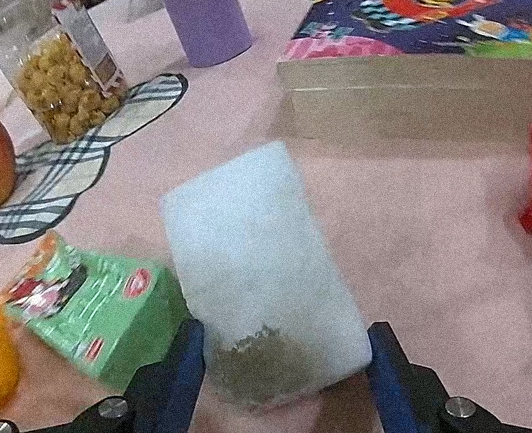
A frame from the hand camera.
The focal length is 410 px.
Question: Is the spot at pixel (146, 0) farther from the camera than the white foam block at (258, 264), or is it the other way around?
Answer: spot at pixel (146, 0)

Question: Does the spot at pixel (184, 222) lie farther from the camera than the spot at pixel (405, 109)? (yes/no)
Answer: no

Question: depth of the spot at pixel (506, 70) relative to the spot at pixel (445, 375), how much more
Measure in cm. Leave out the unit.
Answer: 4.3

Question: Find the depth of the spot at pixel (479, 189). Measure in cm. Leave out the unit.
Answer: 15.3

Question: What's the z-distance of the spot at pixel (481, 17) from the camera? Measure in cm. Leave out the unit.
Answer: 17.4

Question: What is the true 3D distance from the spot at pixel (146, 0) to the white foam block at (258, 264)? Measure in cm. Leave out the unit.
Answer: 186.1

